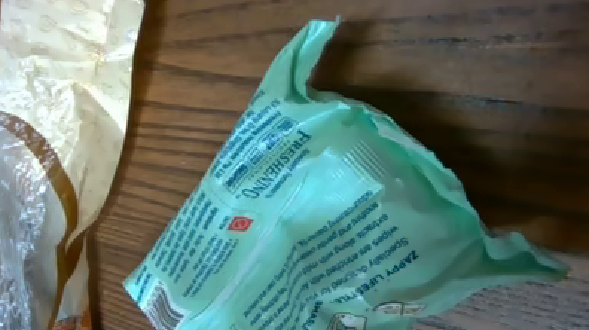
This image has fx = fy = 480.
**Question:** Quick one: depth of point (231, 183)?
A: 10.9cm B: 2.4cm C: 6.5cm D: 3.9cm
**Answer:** A

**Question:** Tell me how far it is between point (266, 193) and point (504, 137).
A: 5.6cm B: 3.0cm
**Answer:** A

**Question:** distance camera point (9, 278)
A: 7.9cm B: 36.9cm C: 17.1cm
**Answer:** C

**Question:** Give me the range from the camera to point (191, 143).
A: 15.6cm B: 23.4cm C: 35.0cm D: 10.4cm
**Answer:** A

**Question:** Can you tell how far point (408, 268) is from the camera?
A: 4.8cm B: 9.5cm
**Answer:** B

